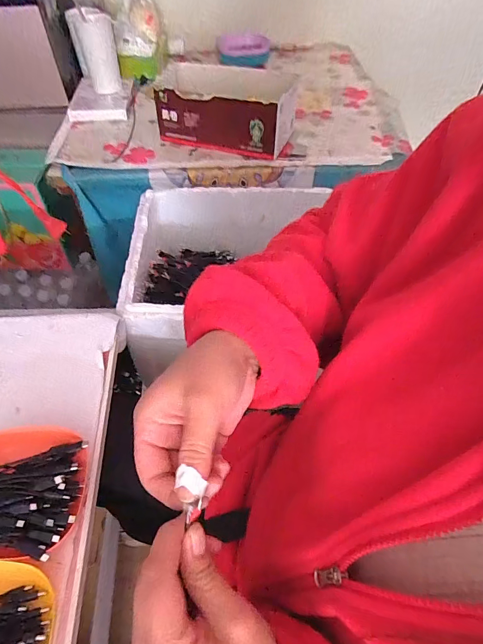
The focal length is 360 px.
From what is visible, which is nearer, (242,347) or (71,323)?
(242,347)

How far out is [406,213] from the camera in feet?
0.854

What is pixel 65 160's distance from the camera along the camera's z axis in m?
0.759

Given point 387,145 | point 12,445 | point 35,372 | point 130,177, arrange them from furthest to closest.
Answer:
1. point 387,145
2. point 130,177
3. point 35,372
4. point 12,445

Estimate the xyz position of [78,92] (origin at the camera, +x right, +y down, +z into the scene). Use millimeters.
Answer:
(-384, -489, 935)

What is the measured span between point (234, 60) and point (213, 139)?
372 millimetres

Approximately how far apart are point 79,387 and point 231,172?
1.688ft

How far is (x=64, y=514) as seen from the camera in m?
0.308

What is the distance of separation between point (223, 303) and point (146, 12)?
0.986 metres

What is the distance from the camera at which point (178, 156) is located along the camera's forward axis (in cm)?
80.1

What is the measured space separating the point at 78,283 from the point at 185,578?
0.956 metres

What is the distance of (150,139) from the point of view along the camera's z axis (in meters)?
0.829

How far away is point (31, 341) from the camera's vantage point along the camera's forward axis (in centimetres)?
49.7

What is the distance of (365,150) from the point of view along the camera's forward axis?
2.750 ft

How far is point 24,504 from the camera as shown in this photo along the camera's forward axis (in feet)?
1.014

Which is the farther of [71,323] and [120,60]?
[120,60]

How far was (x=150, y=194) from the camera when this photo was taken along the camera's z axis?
77.9cm

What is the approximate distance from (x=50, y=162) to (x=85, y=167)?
0.066 meters

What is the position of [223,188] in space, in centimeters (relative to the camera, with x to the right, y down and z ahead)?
(-4.5, -23.6, 78.4)

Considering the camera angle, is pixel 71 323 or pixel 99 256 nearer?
pixel 71 323

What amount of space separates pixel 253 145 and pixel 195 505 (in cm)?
72.4

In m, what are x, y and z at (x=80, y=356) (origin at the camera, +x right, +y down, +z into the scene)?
(-0.224, 0.056, 0.477)

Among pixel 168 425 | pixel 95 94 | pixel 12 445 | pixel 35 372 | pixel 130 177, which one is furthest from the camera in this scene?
pixel 95 94
